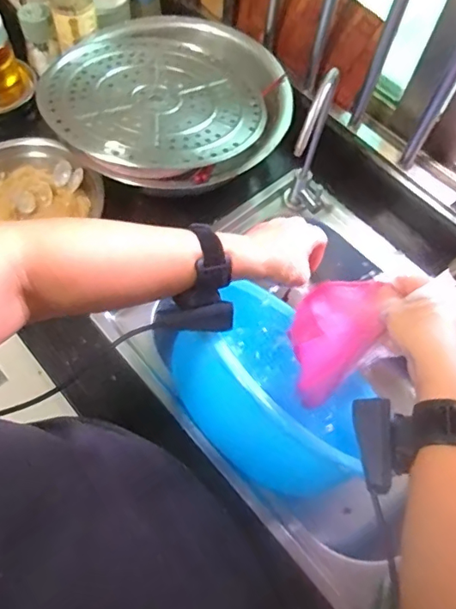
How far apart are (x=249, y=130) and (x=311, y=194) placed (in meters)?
0.129

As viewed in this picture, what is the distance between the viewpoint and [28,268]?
34.7cm

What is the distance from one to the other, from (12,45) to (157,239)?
0.649m

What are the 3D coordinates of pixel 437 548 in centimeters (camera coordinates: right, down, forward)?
(13.2, 15.3, 32.6)

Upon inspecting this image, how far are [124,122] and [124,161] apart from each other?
0.084 metres

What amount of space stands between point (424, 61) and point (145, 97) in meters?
0.385

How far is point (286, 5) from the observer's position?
764 mm

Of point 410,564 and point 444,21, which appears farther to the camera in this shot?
point 444,21

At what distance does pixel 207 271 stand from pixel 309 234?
5.77 inches

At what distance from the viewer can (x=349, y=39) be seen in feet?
2.384

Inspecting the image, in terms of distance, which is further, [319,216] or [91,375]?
[319,216]

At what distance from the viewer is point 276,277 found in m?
0.495

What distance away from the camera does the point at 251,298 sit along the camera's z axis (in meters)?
0.787

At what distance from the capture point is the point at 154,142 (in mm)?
645

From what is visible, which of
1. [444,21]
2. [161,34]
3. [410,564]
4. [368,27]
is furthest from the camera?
[161,34]

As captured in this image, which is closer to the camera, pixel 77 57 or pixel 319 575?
pixel 319 575

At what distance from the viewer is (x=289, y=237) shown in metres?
0.517

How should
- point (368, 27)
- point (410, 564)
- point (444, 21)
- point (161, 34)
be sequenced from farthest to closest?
point (161, 34), point (368, 27), point (444, 21), point (410, 564)

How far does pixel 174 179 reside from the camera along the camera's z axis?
2.109ft

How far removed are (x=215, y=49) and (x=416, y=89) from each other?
308 mm

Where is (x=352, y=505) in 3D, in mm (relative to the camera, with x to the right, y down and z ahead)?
(180, 291, 746)

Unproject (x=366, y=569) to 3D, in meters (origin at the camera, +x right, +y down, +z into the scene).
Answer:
(0.147, 0.282, 0.551)

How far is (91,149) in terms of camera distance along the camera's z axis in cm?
61.1
